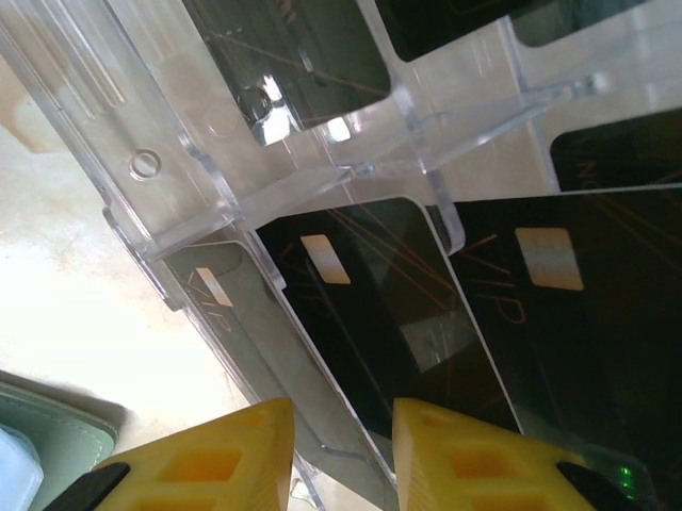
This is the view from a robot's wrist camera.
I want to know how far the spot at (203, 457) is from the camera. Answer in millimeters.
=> 71 mm
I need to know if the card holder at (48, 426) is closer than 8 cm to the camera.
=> no
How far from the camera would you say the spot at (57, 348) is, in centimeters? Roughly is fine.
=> 12 cm
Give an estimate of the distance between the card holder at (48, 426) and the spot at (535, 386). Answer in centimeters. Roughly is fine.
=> 13 cm
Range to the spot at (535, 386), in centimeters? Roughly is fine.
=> 7 cm
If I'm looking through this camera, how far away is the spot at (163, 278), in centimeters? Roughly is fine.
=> 12 cm
